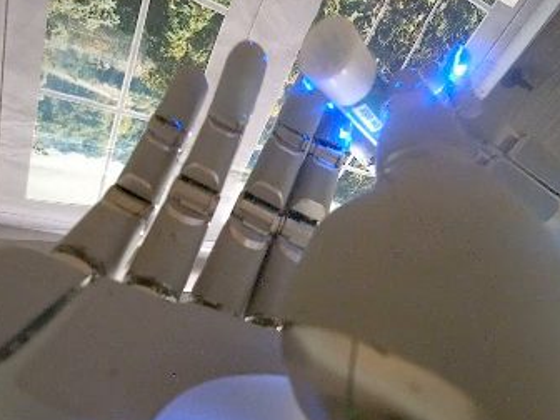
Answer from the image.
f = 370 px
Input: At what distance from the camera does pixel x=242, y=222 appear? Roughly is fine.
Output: 0.12 m
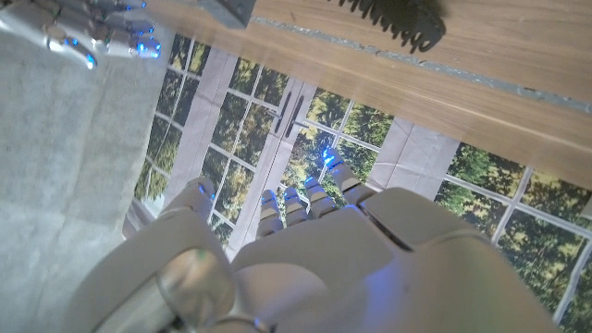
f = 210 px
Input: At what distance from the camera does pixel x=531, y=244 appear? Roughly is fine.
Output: 0.41 m
